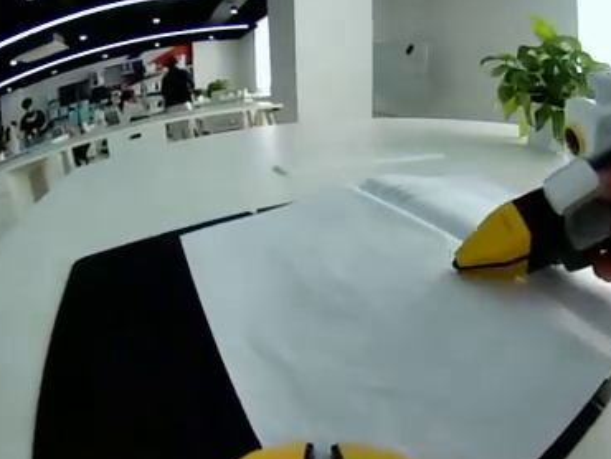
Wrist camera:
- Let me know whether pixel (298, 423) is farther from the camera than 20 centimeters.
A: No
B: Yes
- A: No
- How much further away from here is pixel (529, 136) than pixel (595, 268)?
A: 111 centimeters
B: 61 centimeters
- B: 61 centimeters
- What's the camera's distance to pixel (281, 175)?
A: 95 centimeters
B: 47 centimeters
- B: 47 centimeters
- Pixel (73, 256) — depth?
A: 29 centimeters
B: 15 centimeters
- A: 29 centimeters
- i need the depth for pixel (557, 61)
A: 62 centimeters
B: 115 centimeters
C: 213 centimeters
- A: 62 centimeters
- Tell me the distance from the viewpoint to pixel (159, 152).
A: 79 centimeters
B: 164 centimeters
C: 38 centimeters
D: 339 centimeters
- A: 79 centimeters
